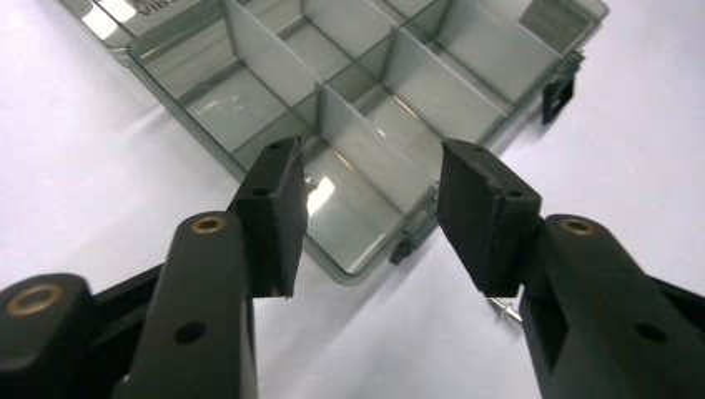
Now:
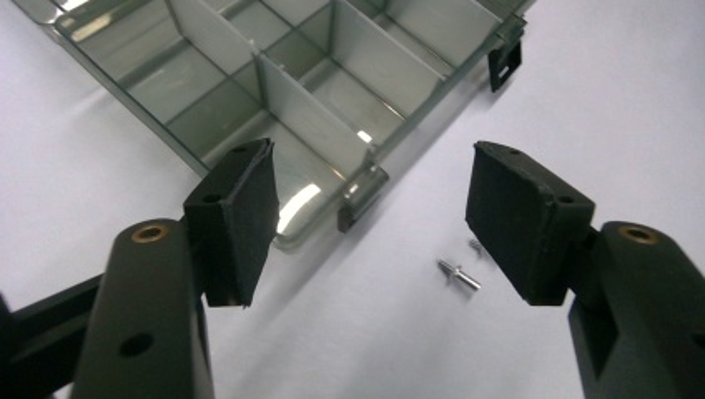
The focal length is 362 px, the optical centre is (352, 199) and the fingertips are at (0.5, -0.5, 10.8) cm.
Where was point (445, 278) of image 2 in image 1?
[495, 315]
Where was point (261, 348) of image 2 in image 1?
[311, 380]
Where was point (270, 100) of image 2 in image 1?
[324, 126]
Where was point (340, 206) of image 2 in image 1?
[398, 242]
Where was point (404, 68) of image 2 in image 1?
[463, 102]
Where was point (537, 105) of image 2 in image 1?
[587, 139]
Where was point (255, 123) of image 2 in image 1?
[307, 148]
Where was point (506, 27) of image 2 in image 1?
[564, 63]
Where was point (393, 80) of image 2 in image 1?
[448, 111]
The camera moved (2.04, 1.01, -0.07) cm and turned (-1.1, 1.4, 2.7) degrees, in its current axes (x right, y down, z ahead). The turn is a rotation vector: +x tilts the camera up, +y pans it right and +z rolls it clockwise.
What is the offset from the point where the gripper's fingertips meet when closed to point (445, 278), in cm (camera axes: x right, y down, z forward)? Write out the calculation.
Match in image 1: (495, 315)
Lens distortion: small
Without the rotation = (495, 315) rotated by (1.1, -1.4, -2.7) degrees = (489, 300)
Parallax in x = 489 - 445 = 44 px
Pixels from centre = 489 - 352 = 137 px
Depth = (focal length * move right - pixels from centre * move ahead) / parallax = (362 * 2.04 - 137 * (-0.07)) / 44 = (738.48 - (-9.59)) / 44 = 748.07 / 44 = 17.0 cm
Right of the camera = (x - centre x) * depth / focal length = (445 - 352) * 17.0 / 362 = 4.4 cm
Down from the camera = (y - centre y) * depth / focal length = (278 - 199) * 17.0 / 362 = 3.7 cm
From the fingertips = (right, down, depth) - fingertips = (4.4, 3.7, 17.0) - (0.5, -0.5, 10.8) = (3.9, 4.2, 6.2) cm
Would closing now pinch that exact spot? no
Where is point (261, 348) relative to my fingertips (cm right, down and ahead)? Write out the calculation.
Match in image 1: (311, 380)
Lens distortion: small
Without the rotation = (311, 380) rotated by (1.1, -1.4, -2.7) degrees = (311, 374)
Parallax in x = 311 - 261 = 50 px
Pixels from centre = 311 - 352 = -41 px
Depth = (focal length * move right - pixels from centre * move ahead) / parallax = (362 * 2.04 - (-41) * (-0.07)) / 50 = (738.48 - 2.87) / 50 = 735.61 / 50 = 14.7 cm
Right of the camera = (x - centre x) * depth / focal length = (261 - 352) * 14.7 / 362 = -3.7 cm
Down from the camera = (y - centre y) * depth / focal length = (348 - 199) * 14.7 / 362 = 6.1 cm
From the fingertips = (right, down, depth) - fingertips = (-3.7, 6.1, 14.7) - (0.5, -0.5, 10.8) = (-4.2, 6.6, 3.9) cm
Would closing now pinch that exact spot? no
